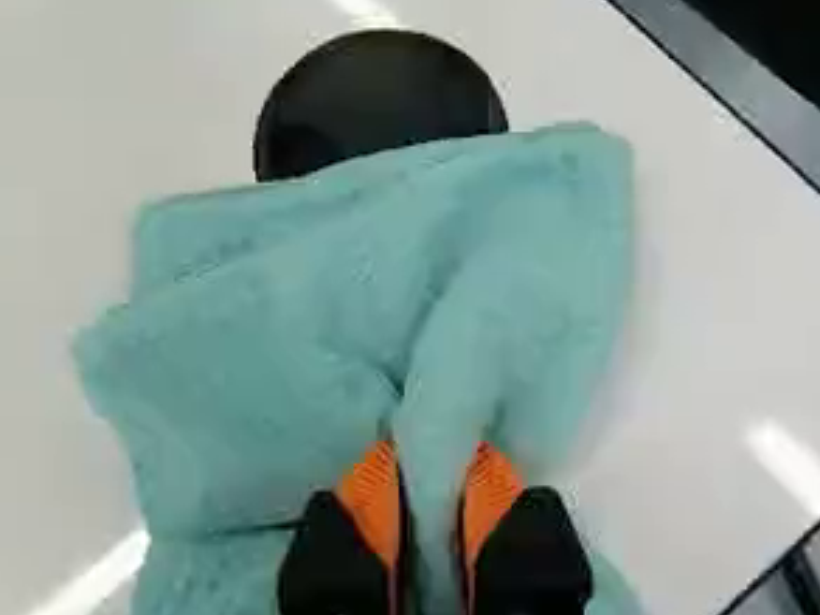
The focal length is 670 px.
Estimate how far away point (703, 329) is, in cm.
21.1
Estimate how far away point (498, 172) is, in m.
0.197
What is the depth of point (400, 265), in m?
0.195
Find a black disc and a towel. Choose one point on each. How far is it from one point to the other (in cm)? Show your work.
Black disc: pixel (372, 91), depth ≈ 23.5 cm
Towel: pixel (428, 299), depth ≈ 19.4 cm
Difference in the image plane ≈ 7.8 cm
Depth difference = 23.5 - 19.4 = 4.1 cm
Straight-line distance = √(difference in the image plane² + depth difference²) = √(7.8² + 4.1²) = 8.8 cm
